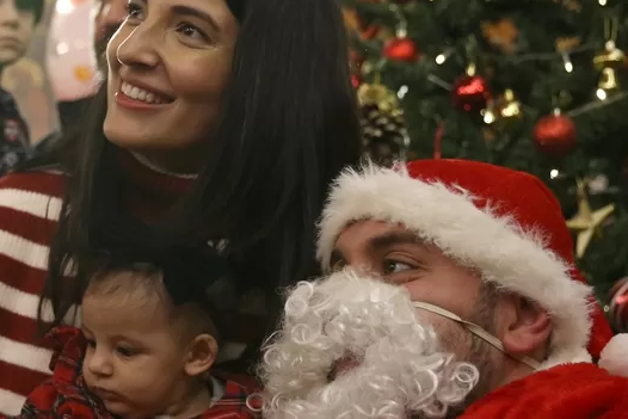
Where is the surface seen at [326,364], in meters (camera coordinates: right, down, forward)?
(0.02, 0.19, 1.62)

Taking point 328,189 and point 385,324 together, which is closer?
point 385,324

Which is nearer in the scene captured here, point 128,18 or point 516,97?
point 128,18

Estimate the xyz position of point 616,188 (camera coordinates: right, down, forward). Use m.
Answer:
(0.77, -0.05, 3.40)

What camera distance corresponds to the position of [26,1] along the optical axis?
11.3 feet

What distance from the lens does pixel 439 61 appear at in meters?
3.45

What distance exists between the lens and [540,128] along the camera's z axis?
3.19 meters

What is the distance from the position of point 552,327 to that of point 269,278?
42 cm

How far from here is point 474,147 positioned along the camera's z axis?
336 centimetres

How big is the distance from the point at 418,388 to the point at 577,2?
219 centimetres

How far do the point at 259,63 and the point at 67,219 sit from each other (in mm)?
356

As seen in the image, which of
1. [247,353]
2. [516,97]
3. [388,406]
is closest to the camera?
[388,406]

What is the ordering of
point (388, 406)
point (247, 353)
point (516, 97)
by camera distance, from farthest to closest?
point (516, 97) → point (247, 353) → point (388, 406)

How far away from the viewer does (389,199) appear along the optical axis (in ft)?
5.48

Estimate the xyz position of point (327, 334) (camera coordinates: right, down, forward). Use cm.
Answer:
(2, 15, 160)

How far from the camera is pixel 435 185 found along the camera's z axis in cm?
170

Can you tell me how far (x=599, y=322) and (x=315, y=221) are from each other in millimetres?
416

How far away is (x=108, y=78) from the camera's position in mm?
1991

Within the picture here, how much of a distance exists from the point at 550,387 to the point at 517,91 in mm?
2154

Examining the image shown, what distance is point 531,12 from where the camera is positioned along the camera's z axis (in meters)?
3.54

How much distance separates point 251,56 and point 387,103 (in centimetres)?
152

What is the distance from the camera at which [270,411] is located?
5.40 feet

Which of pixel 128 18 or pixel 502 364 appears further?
pixel 128 18
